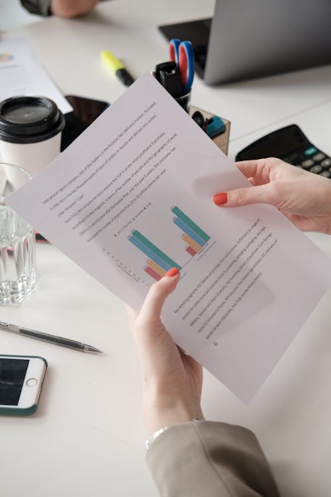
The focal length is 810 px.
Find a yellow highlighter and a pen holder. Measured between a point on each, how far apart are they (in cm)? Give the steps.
Yellow highlighter: pixel (116, 67), depth ≈ 136.5 cm
Pen holder: pixel (214, 128), depth ≈ 113.1 cm
Offset in the image plane ≈ 20.3 cm
Depth offset = 136.5 - 113.1 = 23.4 cm
Straight-line distance = √(offset in the image plane² + depth offset²) = √(20.3² + 23.4²) = 31.0 cm
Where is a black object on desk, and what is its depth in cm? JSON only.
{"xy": [80, 116], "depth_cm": 124.0}
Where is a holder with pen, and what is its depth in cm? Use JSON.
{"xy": [183, 89], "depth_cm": 106.2}
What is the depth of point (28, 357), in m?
0.929
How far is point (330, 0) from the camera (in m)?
1.300
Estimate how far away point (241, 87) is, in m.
1.359
